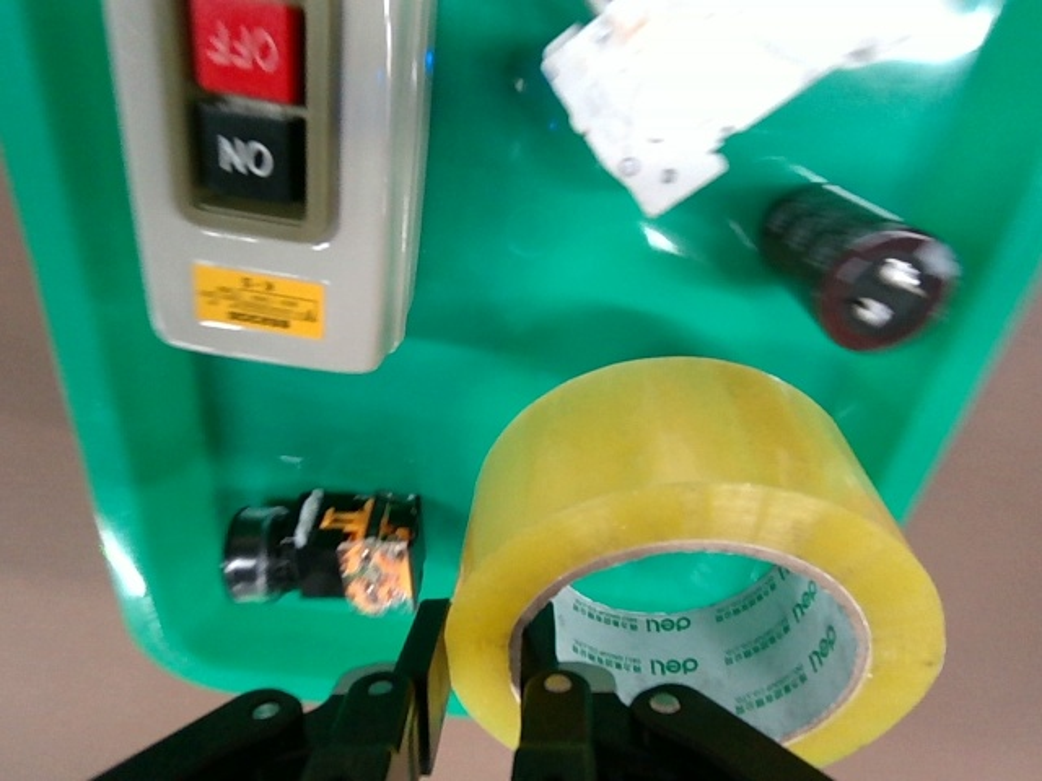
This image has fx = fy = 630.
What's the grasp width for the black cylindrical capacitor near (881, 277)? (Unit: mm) around 29 mm
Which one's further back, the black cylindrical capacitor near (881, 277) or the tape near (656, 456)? the black cylindrical capacitor
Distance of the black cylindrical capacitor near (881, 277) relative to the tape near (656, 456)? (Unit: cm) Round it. around 7 cm
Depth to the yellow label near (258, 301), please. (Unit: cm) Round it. around 15 cm
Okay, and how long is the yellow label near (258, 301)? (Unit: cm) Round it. around 3 cm
